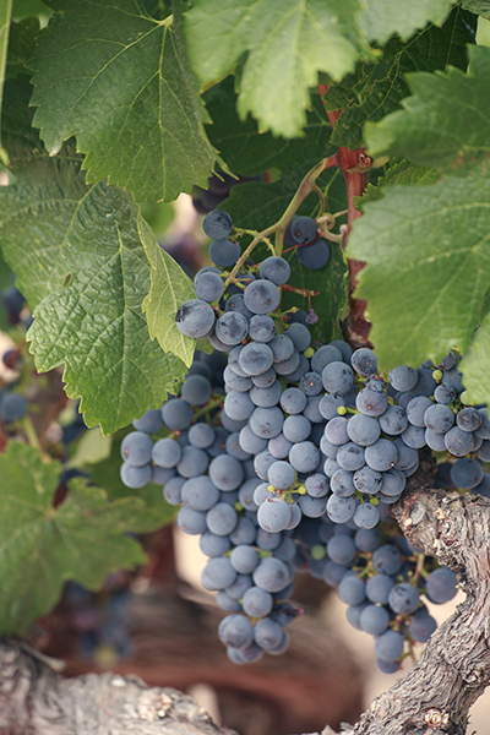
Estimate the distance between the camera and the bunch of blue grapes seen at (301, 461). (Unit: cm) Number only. 38.3
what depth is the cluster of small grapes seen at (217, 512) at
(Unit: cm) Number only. 42.6
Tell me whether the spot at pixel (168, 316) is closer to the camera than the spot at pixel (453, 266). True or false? false
